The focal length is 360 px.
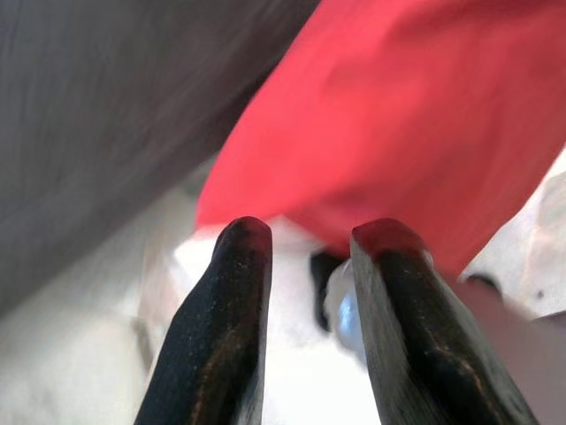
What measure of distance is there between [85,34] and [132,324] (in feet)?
1.825

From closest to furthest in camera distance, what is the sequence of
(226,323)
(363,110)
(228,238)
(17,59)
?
1. (226,323)
2. (228,238)
3. (363,110)
4. (17,59)

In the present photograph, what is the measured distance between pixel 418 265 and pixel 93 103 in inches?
10.28

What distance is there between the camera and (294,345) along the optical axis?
64.5 centimetres

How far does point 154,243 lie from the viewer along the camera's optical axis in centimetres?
65.9

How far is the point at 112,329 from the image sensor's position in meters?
0.662

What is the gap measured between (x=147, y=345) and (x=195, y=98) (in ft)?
1.741

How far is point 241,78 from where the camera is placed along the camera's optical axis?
0.965 ft

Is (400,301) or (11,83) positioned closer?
(400,301)

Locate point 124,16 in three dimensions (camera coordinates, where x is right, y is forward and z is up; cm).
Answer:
(-10.6, 23.3, 12.8)

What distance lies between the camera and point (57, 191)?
287mm

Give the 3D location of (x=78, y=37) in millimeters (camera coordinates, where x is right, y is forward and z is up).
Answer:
(-135, 232, 114)

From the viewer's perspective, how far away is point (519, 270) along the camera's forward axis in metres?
0.657

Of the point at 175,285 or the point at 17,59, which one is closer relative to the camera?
the point at 17,59

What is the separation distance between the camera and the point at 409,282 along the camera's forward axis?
66mm

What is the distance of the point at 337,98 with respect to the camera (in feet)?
0.648

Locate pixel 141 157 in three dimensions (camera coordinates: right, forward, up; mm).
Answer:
(-125, 309, 48)

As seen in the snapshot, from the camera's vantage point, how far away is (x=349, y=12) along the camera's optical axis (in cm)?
19.4

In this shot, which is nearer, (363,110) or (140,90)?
(363,110)

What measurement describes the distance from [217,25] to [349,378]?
0.607 metres

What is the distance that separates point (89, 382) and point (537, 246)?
34.16 inches

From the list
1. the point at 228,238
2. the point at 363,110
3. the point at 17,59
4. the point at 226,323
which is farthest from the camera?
the point at 17,59

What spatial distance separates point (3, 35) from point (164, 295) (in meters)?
0.507
